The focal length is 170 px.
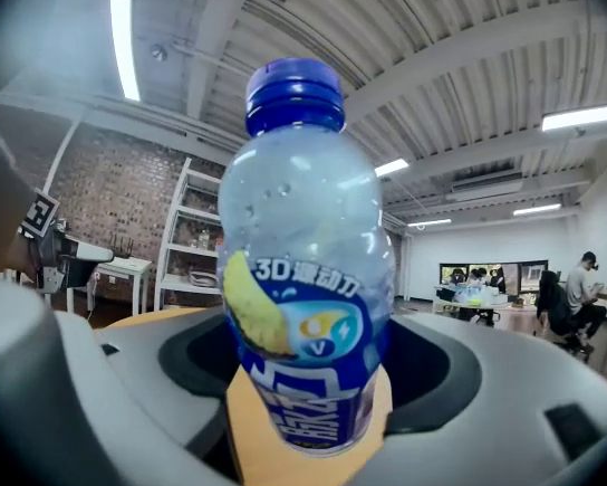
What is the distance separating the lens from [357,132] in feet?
6.826

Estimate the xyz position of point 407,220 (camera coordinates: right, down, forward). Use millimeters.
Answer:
(3498, -701, 5056)

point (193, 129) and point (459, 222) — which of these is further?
point (459, 222)

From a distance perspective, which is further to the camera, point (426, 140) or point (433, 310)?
point (433, 310)

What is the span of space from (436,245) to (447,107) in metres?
4.685

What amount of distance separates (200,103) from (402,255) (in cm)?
664.3

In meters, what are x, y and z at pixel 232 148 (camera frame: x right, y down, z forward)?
(-1.088, -1.405, 2.223)

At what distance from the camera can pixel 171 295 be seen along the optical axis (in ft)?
6.653

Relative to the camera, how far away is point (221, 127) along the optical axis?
2.299 meters

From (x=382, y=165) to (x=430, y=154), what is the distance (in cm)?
119.8

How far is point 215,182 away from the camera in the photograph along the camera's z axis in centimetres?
183.3

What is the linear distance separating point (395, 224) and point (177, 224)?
569.9 centimetres

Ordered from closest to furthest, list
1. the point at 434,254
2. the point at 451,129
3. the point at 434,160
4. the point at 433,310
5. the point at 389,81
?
1. the point at 389,81
2. the point at 451,129
3. the point at 434,160
4. the point at 433,310
5. the point at 434,254

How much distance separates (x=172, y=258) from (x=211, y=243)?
601 millimetres

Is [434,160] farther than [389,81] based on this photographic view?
Yes

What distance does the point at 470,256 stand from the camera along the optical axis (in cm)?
381.0

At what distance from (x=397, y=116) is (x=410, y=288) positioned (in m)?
5.708

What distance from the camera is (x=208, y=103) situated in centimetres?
171.9

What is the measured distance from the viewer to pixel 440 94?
110.9 centimetres

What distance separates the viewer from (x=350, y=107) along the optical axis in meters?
1.469

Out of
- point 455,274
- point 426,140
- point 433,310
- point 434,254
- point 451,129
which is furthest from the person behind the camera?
point 434,254

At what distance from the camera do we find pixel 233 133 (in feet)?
8.006

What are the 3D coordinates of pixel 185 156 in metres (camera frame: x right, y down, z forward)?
(-1.825, -1.268, 2.115)
